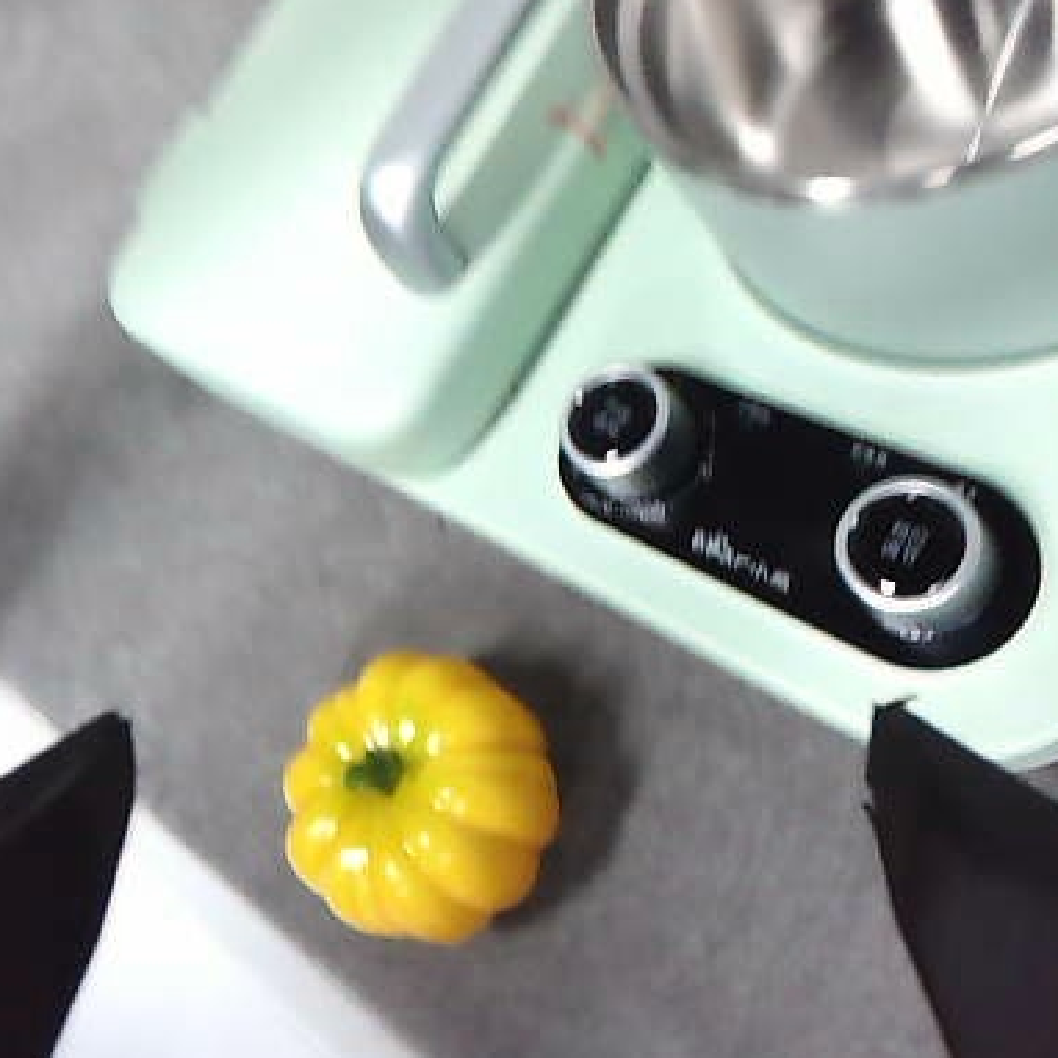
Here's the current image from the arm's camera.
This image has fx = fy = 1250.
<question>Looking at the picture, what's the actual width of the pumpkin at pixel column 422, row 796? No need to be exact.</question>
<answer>about 84mm</answer>
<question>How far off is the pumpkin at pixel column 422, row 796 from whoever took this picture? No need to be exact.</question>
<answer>about 350mm</answer>
